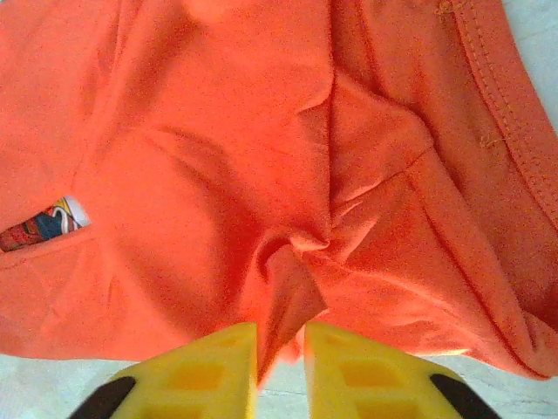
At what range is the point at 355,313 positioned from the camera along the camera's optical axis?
0.148 meters

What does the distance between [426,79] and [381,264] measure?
0.066 m

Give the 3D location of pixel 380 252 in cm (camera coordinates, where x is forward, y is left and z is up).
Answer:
(13.0, -4.0, -1.6)

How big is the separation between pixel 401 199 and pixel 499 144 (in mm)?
36

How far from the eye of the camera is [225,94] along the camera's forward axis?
5.60 inches

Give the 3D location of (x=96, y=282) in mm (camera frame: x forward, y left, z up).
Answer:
(224, 117, -47)

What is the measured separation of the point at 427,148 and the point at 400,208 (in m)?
0.023

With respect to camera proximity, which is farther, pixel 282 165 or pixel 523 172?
pixel 282 165

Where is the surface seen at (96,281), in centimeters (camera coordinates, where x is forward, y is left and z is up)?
(22.3, 11.7, -4.6)

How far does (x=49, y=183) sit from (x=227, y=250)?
138 millimetres

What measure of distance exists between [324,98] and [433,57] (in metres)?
0.037

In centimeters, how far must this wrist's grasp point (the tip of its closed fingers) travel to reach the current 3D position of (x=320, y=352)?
2.3

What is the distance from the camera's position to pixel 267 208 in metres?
0.149

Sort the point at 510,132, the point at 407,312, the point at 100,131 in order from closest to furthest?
1. the point at 510,132
2. the point at 407,312
3. the point at 100,131

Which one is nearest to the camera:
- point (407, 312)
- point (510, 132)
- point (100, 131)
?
point (510, 132)

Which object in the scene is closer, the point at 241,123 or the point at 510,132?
the point at 510,132

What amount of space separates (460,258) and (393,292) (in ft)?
0.094

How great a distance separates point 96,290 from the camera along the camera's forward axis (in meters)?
0.225

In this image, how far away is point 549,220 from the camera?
0.375 feet

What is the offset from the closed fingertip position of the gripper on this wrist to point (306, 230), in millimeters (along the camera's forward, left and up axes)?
(45, -11, 27)

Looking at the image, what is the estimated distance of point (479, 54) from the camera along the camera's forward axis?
107 mm

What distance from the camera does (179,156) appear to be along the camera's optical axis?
0.528ft

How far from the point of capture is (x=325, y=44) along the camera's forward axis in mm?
117

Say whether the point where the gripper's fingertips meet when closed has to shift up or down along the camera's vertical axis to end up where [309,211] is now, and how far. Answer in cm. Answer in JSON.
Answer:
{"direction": "up", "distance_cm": 3.5}

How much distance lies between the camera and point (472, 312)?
0.122 metres

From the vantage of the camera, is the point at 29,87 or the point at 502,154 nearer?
the point at 502,154

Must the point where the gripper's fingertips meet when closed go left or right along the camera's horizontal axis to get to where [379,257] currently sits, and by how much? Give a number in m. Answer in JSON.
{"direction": "right", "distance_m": 0.038}
